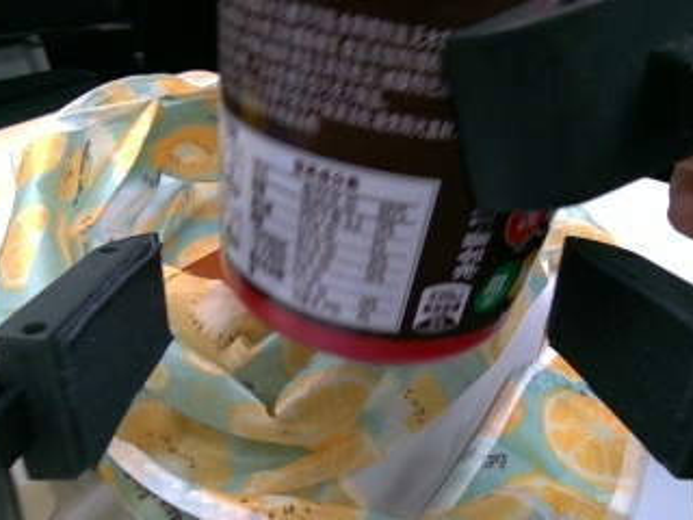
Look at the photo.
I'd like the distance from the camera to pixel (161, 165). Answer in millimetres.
271 mm.
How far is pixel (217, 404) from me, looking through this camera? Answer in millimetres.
138 mm.
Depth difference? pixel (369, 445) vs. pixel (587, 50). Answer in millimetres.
119 mm.
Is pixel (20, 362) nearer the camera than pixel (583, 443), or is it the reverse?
Pixel (20, 362).
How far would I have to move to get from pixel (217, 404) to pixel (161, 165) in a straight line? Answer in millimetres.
180 mm.
